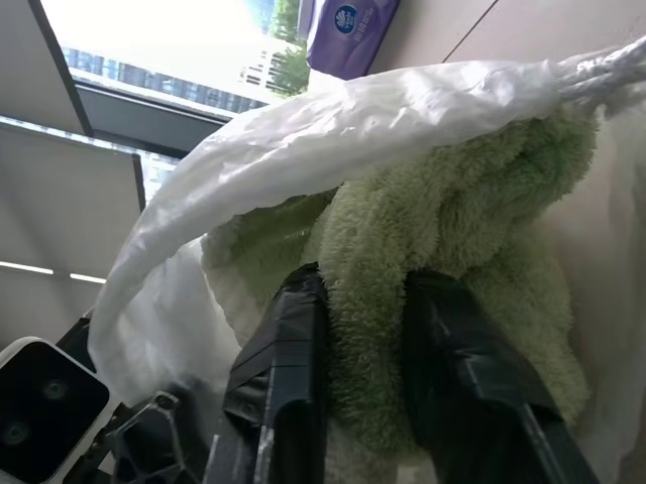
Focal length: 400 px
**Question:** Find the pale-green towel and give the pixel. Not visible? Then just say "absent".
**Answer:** x=454, y=232

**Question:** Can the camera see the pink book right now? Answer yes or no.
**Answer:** no

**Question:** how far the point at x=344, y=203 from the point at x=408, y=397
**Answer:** 40 mm

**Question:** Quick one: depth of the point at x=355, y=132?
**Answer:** 82 mm

